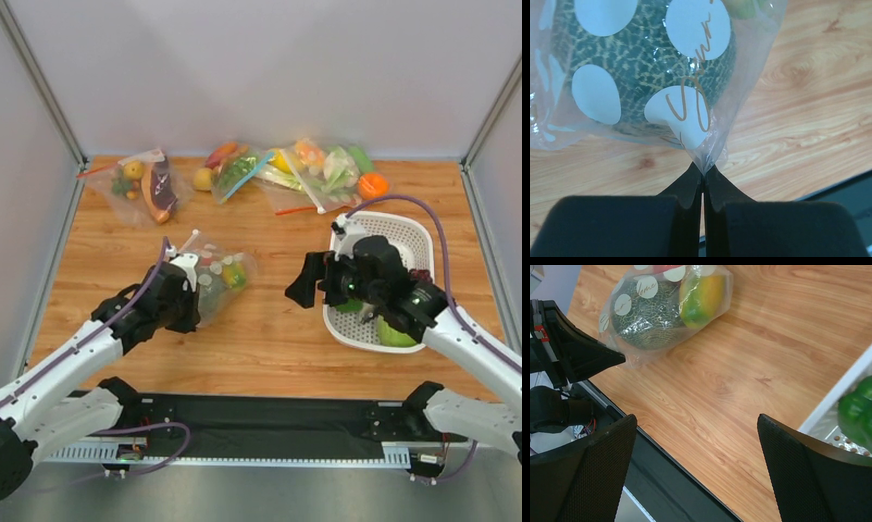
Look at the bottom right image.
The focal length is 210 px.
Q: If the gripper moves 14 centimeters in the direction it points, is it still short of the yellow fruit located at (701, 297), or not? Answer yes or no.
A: yes
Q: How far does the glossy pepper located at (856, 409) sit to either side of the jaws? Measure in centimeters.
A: Estimate: 13.6 centimeters to the right.
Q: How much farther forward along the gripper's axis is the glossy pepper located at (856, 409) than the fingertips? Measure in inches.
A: I'd say 0.8 inches.
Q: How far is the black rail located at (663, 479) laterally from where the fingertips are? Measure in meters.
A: Around 0.065 meters to the left.
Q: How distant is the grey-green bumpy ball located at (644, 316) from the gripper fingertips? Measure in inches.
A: roughly 7.3 inches
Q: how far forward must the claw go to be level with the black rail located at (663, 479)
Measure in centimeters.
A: 4.8 centimeters ahead.
